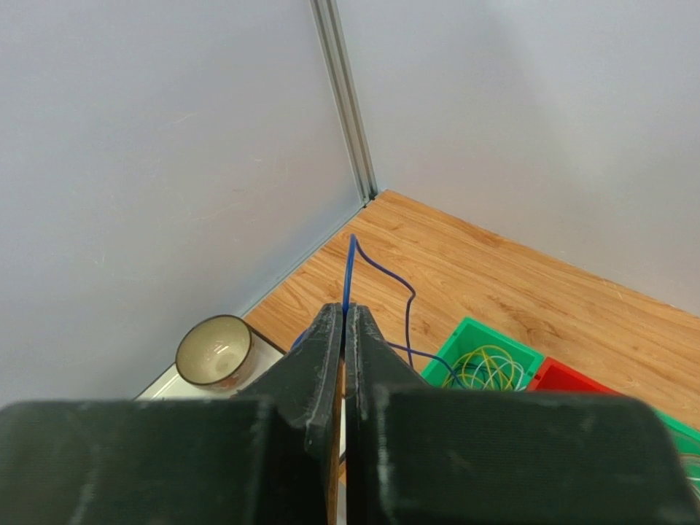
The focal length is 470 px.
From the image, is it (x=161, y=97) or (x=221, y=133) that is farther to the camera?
(x=221, y=133)

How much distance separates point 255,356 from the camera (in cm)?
78.1

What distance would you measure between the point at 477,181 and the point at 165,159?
1.685 ft

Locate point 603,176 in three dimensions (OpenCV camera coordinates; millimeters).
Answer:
(345, -118, 642)

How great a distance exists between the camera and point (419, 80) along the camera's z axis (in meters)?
0.758

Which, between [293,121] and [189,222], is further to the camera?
[293,121]

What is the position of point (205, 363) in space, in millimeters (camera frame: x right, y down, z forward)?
(-241, 169, 781)

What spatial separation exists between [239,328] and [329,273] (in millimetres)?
210

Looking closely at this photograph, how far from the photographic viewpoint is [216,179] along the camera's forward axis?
78.2 centimetres

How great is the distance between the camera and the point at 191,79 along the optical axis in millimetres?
680

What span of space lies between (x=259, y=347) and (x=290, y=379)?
2.446 ft

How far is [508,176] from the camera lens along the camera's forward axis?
2.508 ft

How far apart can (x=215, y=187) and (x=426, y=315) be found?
1.362ft

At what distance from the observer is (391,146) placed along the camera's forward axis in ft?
3.028

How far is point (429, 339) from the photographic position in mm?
757

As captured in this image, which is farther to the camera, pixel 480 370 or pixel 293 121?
pixel 293 121

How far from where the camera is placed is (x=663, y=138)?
1.820ft
